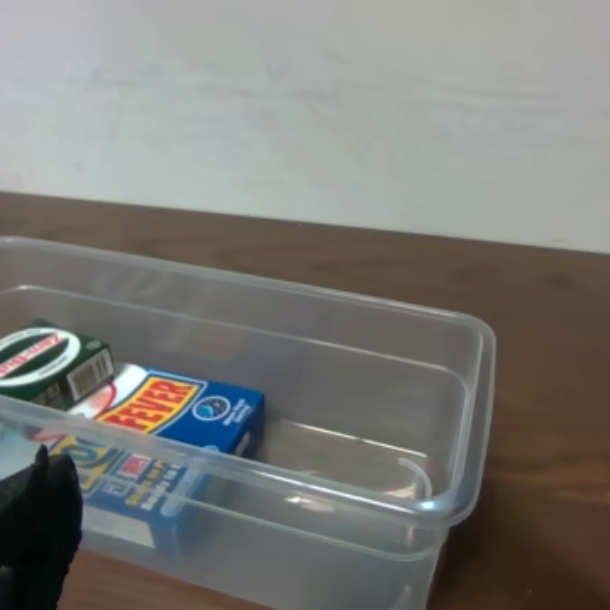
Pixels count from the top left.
**Question:** How far is the container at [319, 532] laterally from where the fingertips are, in inches? Format: JSON Positive means right.
**Answer:** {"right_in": -0.5}

**Question:** Which direction, up or down in its own view, must the hand go to point right at the container? Format: JSON
**Answer:** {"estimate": "down"}

**Question:** Along the gripper's pointing direction, how far is the fingertip plane from the container, in inches? Format: JSON
**Answer:** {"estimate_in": 3.0}

